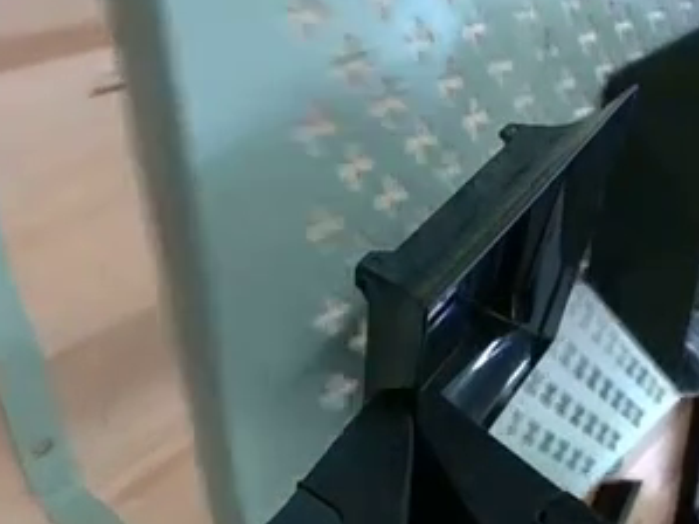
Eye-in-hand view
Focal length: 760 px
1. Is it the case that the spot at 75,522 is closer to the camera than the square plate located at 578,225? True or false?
false
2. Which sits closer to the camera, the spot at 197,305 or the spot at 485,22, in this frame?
The nearer one is the spot at 197,305.
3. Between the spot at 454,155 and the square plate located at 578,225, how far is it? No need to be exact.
It comes to 0.03 m.
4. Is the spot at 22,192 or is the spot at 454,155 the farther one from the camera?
The spot at 22,192 is further.
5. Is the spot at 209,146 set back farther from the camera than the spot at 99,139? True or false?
false
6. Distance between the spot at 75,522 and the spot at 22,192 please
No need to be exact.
Roughly 0.12 m.
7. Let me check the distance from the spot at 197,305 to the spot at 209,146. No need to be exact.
Best guess: 0.02 m.
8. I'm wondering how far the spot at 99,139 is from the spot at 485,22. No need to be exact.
I'd say 0.14 m.
